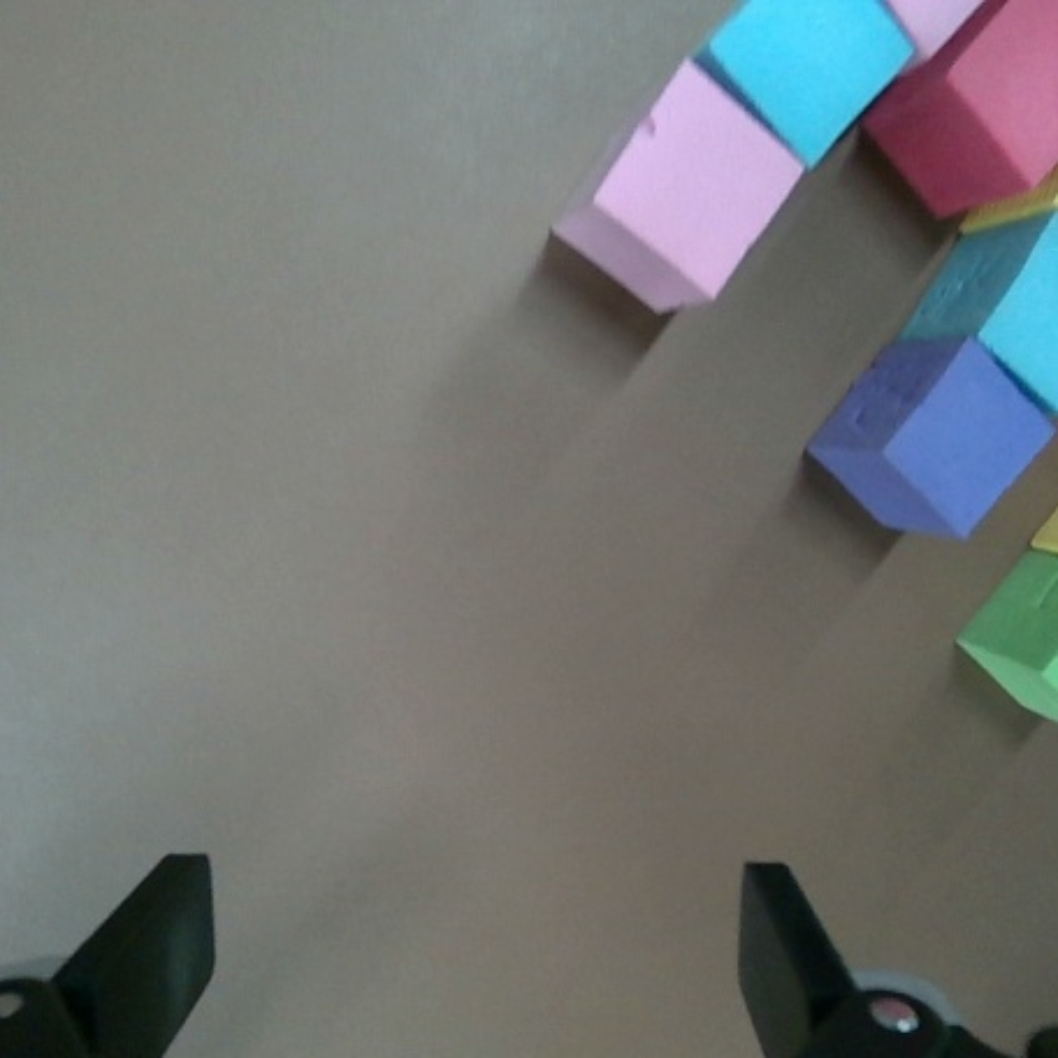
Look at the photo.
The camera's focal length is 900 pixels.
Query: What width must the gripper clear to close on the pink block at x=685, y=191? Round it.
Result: 6 cm
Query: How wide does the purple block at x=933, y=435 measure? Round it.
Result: 8 cm
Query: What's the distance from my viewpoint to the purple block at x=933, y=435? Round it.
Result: 37 cm
